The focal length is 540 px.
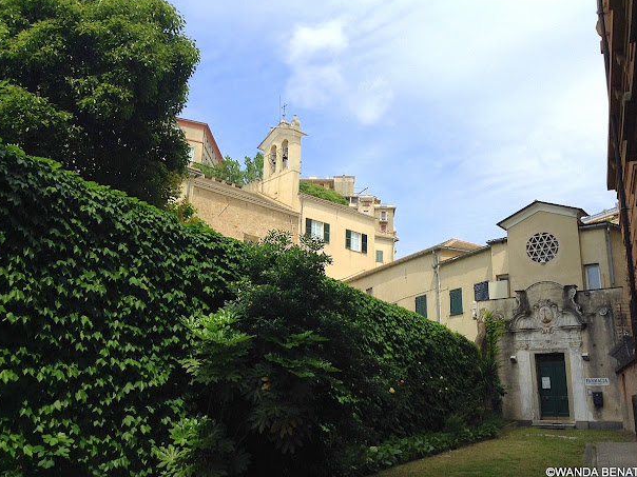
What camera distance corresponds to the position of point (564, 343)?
2197 cm

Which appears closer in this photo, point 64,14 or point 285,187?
point 64,14

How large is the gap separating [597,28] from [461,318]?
15539mm

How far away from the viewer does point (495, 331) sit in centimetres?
2315

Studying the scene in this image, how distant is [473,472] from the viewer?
9649 millimetres

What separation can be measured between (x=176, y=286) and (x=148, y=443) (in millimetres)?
2319

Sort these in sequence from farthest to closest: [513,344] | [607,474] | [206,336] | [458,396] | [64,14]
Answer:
[513,344], [458,396], [64,14], [607,474], [206,336]

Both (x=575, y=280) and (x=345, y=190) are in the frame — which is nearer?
(x=575, y=280)

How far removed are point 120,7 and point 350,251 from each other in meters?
29.4

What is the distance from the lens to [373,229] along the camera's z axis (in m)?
45.0

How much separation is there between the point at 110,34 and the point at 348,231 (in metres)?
29.5

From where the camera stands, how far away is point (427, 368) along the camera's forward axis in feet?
51.7

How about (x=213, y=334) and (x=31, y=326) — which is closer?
(x=31, y=326)

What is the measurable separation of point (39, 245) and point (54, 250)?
0.66 feet

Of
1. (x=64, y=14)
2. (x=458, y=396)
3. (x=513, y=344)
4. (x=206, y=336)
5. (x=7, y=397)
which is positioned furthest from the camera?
(x=513, y=344)

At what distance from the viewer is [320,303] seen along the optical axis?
27.3 feet

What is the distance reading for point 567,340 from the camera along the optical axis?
21.9 meters

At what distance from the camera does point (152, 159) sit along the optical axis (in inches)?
638

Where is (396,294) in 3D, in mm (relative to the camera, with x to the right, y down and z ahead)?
(4719, 3401, 32852)

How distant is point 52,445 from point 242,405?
8.36ft

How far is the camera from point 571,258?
77.7 ft

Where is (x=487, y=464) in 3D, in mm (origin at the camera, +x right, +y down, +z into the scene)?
(3324, 4452, 10572)

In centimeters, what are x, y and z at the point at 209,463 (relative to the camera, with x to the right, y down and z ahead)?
(-142, 294, 704)
